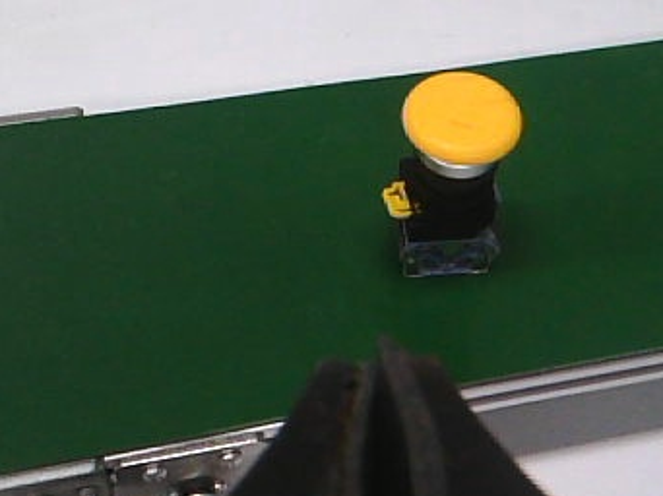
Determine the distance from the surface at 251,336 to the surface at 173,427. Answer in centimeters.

4.1 cm.

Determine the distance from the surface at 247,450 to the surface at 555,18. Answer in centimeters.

32.5 cm.

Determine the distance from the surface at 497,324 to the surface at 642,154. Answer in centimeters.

10.5 cm.

